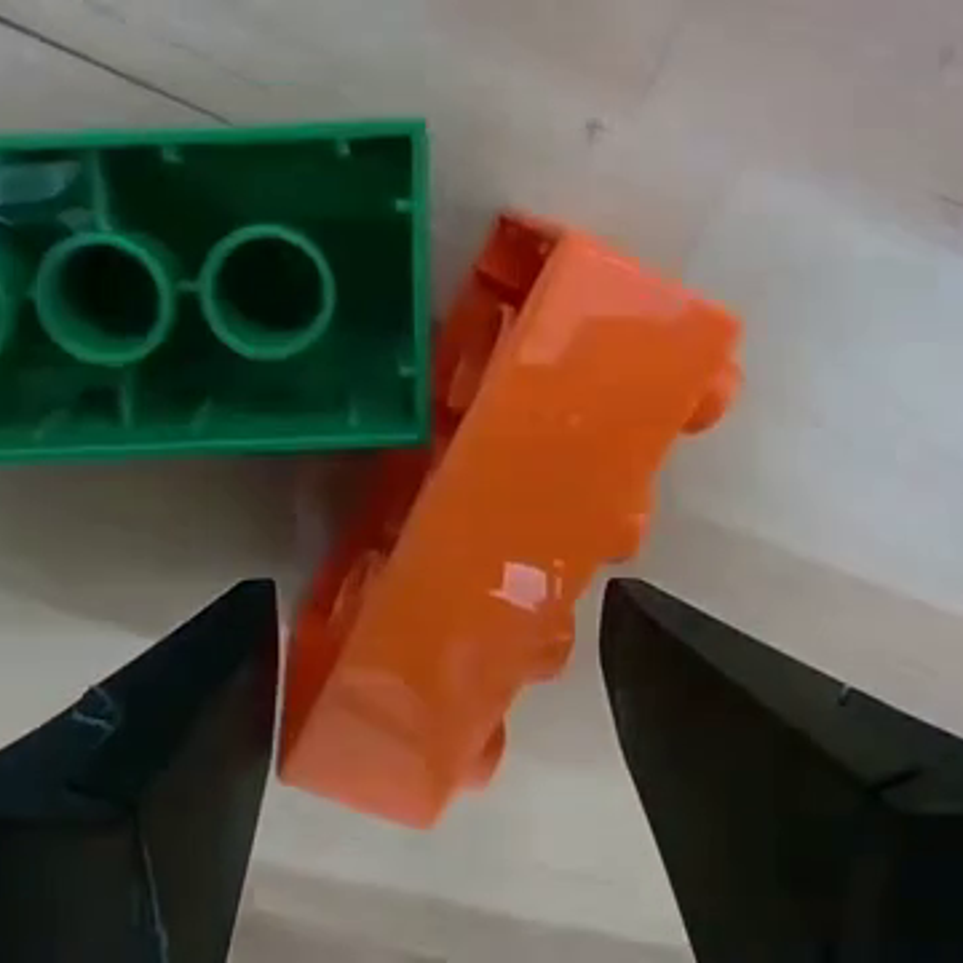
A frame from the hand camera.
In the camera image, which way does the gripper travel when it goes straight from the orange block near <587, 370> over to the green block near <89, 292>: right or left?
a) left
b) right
a)

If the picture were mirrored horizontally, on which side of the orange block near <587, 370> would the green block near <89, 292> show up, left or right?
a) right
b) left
a)

